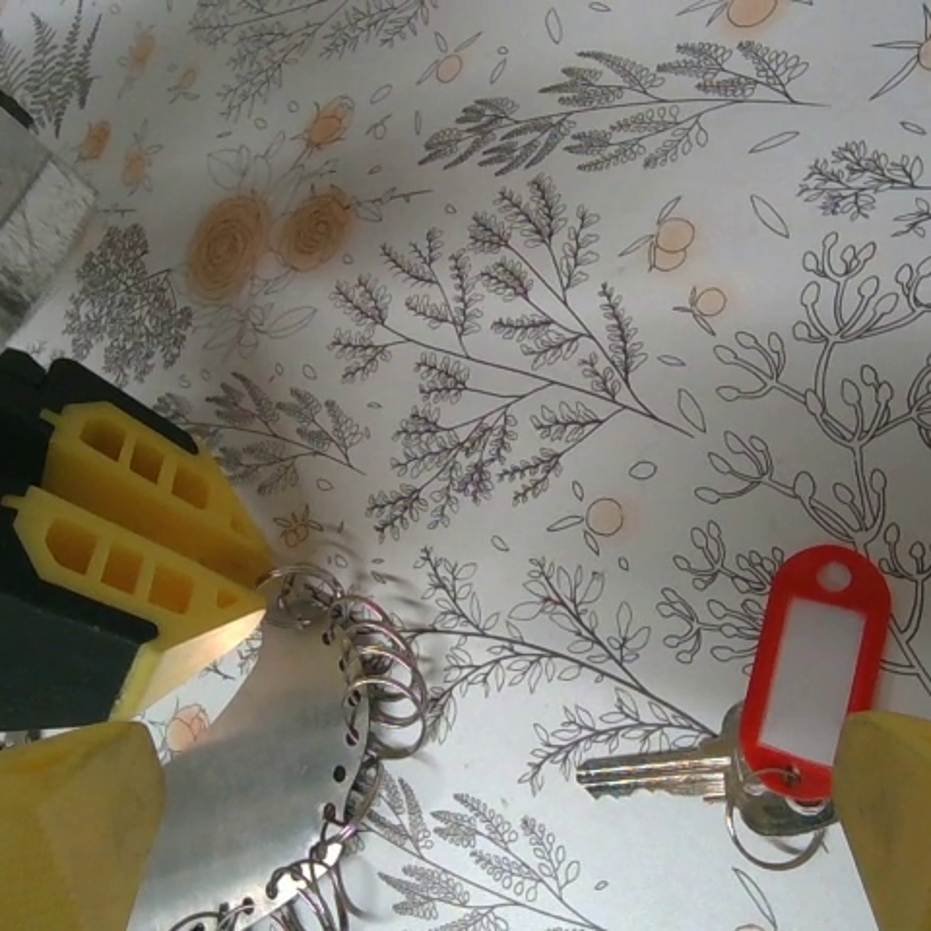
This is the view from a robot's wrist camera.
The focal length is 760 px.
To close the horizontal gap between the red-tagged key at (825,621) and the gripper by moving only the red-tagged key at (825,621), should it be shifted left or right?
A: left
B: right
A
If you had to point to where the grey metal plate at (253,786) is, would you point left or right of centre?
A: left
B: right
A
